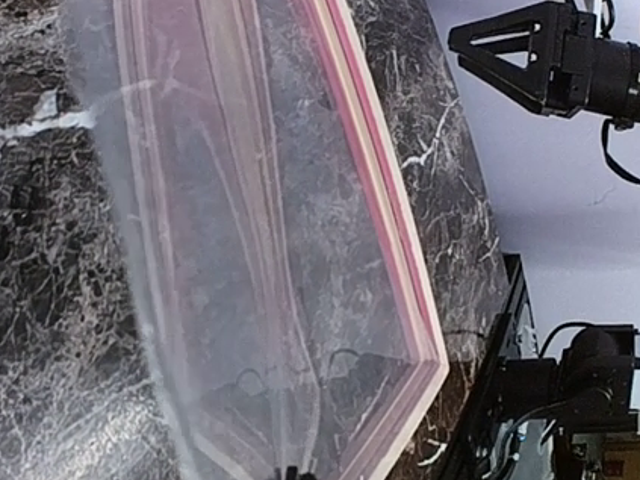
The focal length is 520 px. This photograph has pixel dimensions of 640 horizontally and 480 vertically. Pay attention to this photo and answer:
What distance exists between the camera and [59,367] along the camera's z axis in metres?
0.152

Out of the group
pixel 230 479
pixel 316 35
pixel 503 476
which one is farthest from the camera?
pixel 503 476

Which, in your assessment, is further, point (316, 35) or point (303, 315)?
point (316, 35)

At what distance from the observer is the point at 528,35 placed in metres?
0.319

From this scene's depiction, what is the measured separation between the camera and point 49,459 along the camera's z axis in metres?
0.142

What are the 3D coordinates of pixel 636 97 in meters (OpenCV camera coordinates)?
(0.223, -0.096, 0.309)

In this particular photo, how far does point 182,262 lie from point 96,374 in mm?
58

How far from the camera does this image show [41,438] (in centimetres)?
14.2

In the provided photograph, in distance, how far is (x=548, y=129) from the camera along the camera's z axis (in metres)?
0.563

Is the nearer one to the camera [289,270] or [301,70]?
[289,270]

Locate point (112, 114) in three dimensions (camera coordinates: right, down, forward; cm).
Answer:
(-7.7, -4.7, 17.9)

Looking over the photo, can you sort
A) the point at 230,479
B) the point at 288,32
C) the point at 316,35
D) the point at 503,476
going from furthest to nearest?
the point at 503,476
the point at 316,35
the point at 288,32
the point at 230,479

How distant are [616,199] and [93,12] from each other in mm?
593

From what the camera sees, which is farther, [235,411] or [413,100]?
[413,100]

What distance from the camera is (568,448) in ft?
10.985

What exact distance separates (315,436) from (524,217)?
1.530ft

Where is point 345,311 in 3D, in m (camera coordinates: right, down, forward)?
(0.015, 0.041, 0.296)

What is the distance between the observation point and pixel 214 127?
223 millimetres

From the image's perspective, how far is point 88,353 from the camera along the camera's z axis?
0.530 feet

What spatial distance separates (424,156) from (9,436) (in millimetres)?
366

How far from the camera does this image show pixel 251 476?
0.217m

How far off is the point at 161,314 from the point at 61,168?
0.066 m

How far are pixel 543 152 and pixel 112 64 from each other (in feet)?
1.734
